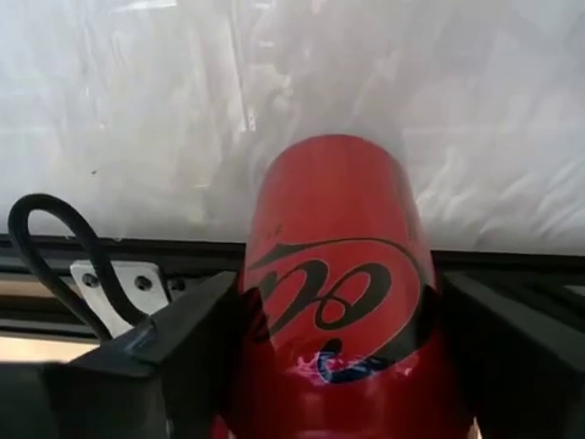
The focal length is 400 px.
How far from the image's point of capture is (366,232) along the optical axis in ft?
0.333

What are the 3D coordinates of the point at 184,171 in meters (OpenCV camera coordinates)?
(-0.052, -0.023, 0.189)

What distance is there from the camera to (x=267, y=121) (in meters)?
0.170

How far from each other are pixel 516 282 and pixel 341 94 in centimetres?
11.7

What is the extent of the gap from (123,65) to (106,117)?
27mm

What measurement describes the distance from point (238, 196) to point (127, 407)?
0.145 metres

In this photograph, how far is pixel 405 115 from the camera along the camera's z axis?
16.1 cm

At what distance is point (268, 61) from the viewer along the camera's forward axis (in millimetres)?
155

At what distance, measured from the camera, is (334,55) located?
151mm

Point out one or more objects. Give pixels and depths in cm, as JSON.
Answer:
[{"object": "red can", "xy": [339, 287], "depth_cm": 8.8}]

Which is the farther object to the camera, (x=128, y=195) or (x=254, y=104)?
(x=128, y=195)

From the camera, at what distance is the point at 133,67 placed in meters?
0.163

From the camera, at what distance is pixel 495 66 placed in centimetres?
14.7

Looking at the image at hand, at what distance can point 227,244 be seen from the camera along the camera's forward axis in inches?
8.26

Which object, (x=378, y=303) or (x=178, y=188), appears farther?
(x=178, y=188)

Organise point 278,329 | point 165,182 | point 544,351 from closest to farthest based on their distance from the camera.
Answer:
1. point 544,351
2. point 278,329
3. point 165,182

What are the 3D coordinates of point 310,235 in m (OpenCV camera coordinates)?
(0.005, 0.004, 0.102)

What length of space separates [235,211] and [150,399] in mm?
143
